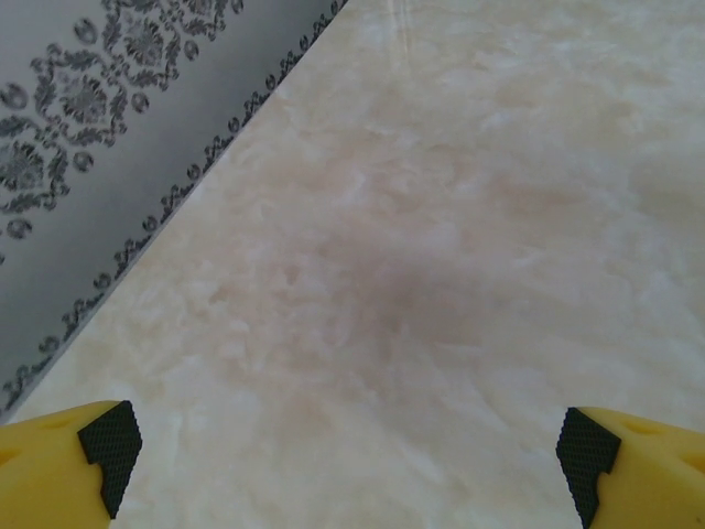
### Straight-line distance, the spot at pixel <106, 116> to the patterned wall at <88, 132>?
About 17mm apart.

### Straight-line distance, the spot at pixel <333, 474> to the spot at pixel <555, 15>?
About 355mm apart.

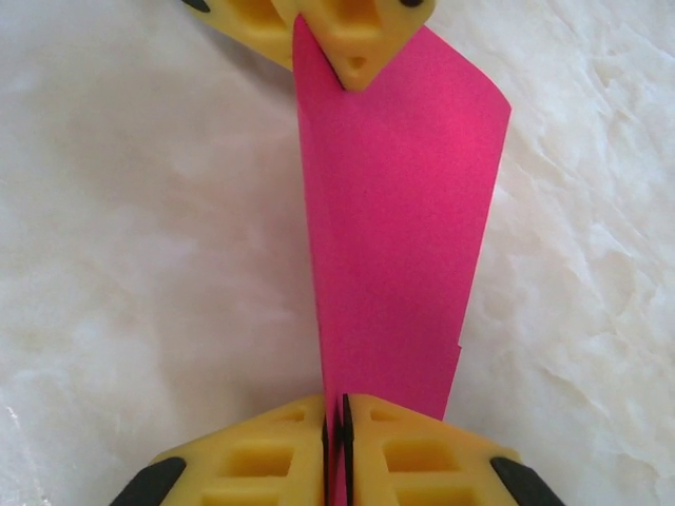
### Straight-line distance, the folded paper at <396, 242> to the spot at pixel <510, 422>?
About 66mm apart.

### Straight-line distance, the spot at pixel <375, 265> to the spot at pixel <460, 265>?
About 32mm apart.

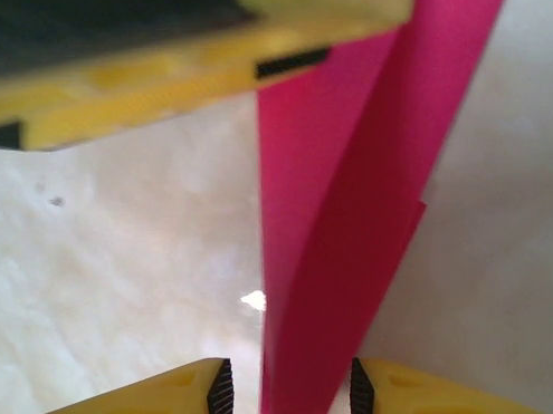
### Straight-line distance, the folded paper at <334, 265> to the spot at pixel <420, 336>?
About 25mm apart.

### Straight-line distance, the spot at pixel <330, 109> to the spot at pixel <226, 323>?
About 65mm apart.

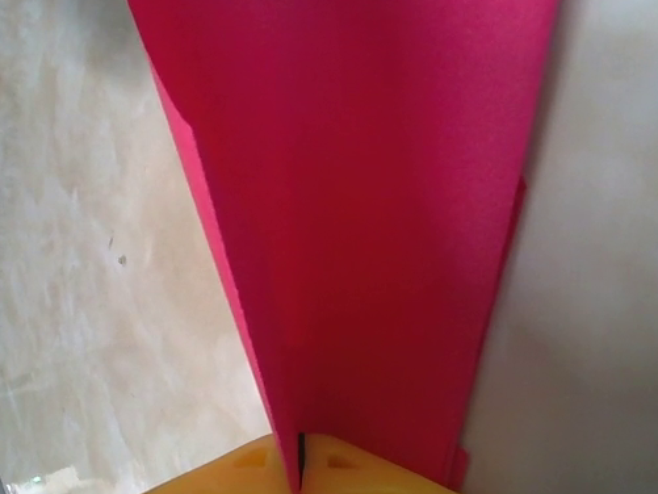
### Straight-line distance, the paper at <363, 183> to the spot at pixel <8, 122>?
About 229mm apart.

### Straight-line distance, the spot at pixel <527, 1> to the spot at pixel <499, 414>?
About 55mm apart.

